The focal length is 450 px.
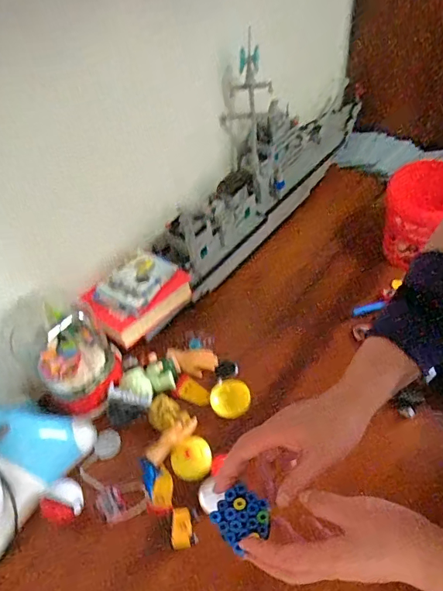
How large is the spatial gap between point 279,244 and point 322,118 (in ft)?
0.93

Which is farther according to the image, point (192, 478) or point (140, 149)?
point (140, 149)

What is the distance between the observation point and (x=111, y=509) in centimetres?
51.4

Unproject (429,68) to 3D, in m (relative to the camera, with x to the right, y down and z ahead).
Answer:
(0.412, -0.442, 0.928)

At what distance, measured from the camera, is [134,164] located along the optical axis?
706mm

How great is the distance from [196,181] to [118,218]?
0.497ft

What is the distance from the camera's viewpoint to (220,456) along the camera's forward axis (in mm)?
525

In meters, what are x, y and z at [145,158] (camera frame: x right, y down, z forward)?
(-0.109, -0.198, 0.709)

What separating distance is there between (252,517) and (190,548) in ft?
0.45

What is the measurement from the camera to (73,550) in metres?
0.49

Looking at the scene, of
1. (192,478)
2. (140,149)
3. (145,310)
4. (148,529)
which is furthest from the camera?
(140,149)

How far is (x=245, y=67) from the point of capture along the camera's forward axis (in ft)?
2.14

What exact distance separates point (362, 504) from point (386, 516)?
0.062ft

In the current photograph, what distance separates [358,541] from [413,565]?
1.55 inches

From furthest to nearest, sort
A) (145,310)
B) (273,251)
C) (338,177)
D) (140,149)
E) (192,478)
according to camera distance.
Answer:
1. (338,177)
2. (273,251)
3. (140,149)
4. (145,310)
5. (192,478)

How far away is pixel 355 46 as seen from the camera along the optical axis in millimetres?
848

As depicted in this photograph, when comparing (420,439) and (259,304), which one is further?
(259,304)

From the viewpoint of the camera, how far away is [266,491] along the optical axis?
39.7 centimetres

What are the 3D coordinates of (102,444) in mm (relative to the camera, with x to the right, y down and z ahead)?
(-153, 193, 574)

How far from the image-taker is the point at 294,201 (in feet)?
2.60

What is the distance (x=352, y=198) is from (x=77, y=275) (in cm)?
50.1

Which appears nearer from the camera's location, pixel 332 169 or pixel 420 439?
pixel 420 439

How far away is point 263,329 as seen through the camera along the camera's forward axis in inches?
26.89
